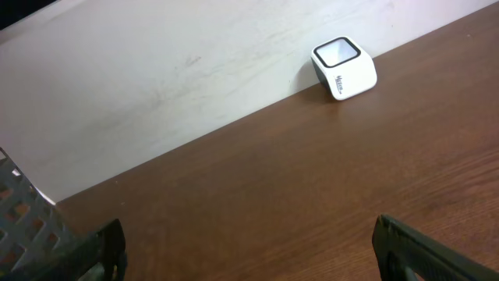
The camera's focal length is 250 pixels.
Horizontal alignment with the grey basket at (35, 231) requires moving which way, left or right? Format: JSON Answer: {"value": "left"}
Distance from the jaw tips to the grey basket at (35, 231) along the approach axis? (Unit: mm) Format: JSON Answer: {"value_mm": 105}
